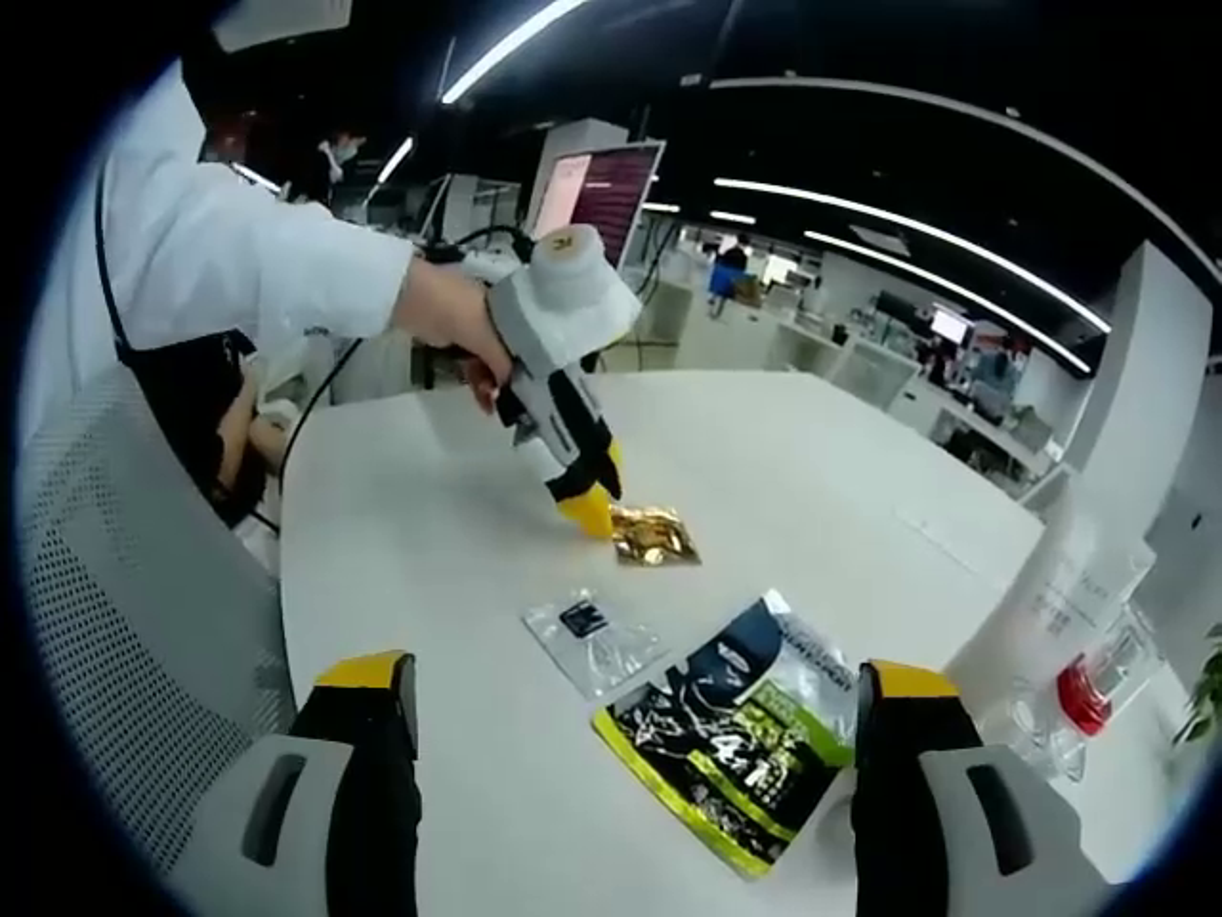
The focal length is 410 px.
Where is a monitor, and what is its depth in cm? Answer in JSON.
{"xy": [600, 186], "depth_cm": 55.0}
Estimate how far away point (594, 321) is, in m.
0.211
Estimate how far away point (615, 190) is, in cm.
52.4
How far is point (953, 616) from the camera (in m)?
0.286
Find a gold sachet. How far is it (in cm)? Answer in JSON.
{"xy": [652, 535], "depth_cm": 31.1}
